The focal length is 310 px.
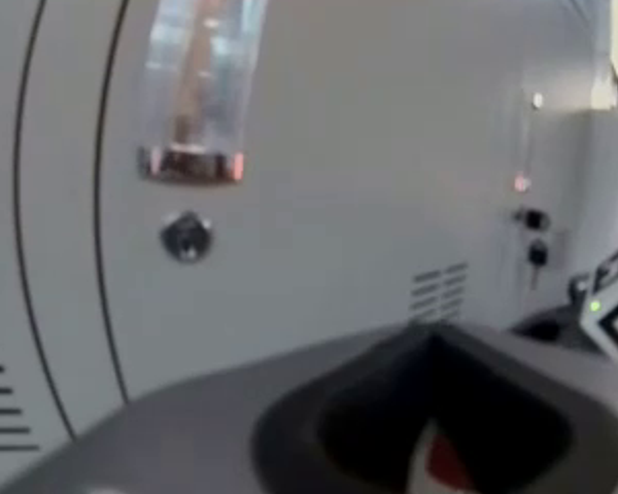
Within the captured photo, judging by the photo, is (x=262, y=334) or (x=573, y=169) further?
(x=573, y=169)

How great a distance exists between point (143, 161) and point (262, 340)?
0.10 meters

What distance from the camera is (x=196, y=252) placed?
143 mm

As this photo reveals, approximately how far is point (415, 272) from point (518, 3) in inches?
10.59

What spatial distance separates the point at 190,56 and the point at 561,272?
1.788 ft

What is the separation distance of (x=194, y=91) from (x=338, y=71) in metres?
0.07

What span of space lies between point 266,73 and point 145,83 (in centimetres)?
5.0

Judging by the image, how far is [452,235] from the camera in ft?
0.73

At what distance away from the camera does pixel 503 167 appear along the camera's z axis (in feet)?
0.77

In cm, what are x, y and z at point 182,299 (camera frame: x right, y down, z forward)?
(-5.6, 2.4, 14.6)

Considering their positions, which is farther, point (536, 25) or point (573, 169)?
point (573, 169)

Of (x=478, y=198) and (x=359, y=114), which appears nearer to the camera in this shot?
(x=359, y=114)

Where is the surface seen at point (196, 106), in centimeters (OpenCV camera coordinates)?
(-4.8, -5.4, 12.3)

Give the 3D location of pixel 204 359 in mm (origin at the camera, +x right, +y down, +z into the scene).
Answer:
(-51, 54, 160)

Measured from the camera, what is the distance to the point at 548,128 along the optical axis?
264 mm

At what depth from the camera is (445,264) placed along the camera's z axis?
0.23m

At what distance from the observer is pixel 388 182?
0.18 metres

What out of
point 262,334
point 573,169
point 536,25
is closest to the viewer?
point 262,334

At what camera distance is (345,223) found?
0.17 meters

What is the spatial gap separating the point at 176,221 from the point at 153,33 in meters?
0.07

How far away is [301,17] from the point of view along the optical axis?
0.410 feet

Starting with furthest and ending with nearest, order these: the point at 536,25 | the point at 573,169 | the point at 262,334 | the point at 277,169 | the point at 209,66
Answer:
the point at 573,169, the point at 536,25, the point at 262,334, the point at 277,169, the point at 209,66

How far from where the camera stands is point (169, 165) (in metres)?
0.13
